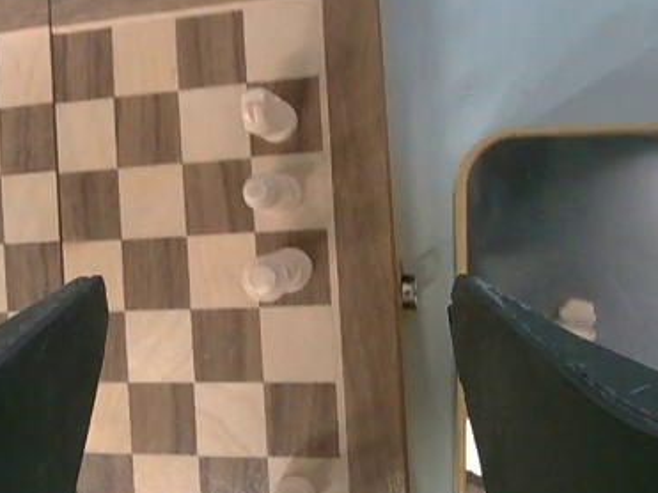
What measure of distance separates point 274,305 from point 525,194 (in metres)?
0.110

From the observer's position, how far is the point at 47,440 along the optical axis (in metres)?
0.110

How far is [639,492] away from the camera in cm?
7.5

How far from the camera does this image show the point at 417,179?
291mm

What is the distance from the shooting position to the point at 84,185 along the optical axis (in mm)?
290

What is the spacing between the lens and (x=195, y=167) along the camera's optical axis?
0.925 feet

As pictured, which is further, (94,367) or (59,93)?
(59,93)

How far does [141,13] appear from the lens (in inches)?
11.14

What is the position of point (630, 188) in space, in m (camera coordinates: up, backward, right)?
(0.023, -0.274, 0.116)

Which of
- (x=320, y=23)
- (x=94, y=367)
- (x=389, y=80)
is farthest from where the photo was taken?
(x=389, y=80)

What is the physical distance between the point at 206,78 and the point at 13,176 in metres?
0.098

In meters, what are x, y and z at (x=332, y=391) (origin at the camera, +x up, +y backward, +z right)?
(-0.057, -0.277, 0.001)

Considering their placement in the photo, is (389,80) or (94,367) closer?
(94,367)

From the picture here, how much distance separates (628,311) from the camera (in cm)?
27.7

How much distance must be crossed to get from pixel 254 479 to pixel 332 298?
0.264 feet

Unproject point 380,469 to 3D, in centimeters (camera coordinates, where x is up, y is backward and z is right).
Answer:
(-8.6, -27.5, 1.9)

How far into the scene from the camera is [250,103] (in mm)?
240

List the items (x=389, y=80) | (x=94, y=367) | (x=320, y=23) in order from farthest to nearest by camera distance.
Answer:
1. (x=389, y=80)
2. (x=320, y=23)
3. (x=94, y=367)

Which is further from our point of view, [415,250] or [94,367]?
[415,250]

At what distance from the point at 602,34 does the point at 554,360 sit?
219 millimetres

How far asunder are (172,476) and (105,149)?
0.459 ft

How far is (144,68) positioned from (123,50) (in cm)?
1.3

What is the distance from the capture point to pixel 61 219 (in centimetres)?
29.3
